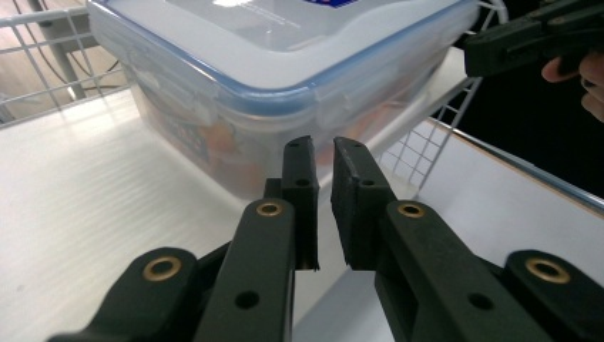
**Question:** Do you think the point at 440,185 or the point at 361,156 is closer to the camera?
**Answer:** The point at 361,156.

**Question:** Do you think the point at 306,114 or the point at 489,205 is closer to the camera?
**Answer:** The point at 306,114.

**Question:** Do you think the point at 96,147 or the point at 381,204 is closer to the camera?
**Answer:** The point at 381,204.

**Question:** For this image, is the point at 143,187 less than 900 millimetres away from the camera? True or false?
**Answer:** True.

